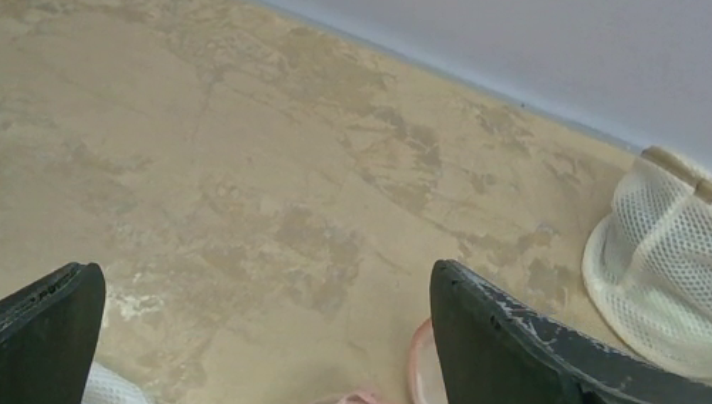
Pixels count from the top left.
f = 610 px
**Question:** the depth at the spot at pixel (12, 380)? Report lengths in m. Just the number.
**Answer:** 0.096

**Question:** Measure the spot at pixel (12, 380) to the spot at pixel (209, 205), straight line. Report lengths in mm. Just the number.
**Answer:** 390

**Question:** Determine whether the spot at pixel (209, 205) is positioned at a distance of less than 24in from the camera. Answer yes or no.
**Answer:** Yes.

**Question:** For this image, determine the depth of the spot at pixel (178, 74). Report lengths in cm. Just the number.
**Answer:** 53.6

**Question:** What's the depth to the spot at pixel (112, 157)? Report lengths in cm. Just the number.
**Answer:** 47.4

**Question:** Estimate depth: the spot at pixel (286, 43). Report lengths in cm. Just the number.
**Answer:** 59.9

